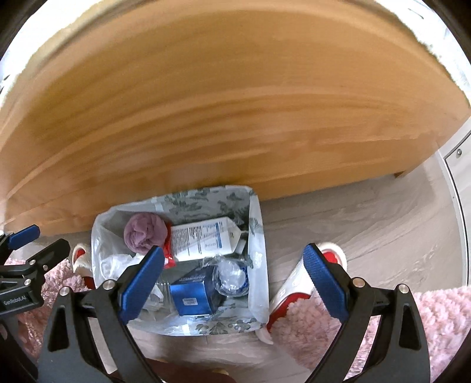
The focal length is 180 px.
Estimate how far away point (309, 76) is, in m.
0.105
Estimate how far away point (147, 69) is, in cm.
8.3
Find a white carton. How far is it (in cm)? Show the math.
Pixel: (203, 240)
Edges: (202, 220), (208, 257)
Size in the image = √((208 - 202)² + (257 - 220)²) = 37 px
True size ≈ 6.6 cm
Depth = focal length · true size / size in the image = 180 · 6.6 / 37 = 32.1 cm
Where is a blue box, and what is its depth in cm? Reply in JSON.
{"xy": [192, 295], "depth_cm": 24.1}
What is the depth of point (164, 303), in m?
0.249
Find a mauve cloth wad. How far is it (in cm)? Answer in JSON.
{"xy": [144, 233], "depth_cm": 24.4}
